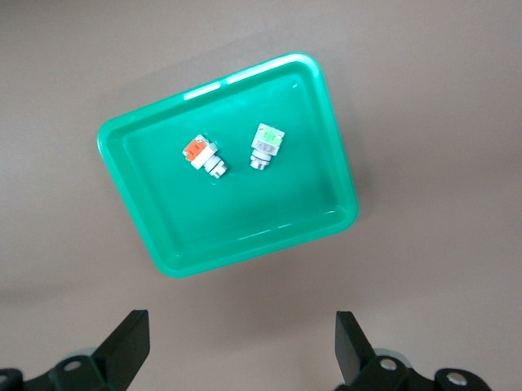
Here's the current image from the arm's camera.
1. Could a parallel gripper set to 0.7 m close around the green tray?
yes
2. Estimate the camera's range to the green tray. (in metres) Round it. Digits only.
0.51
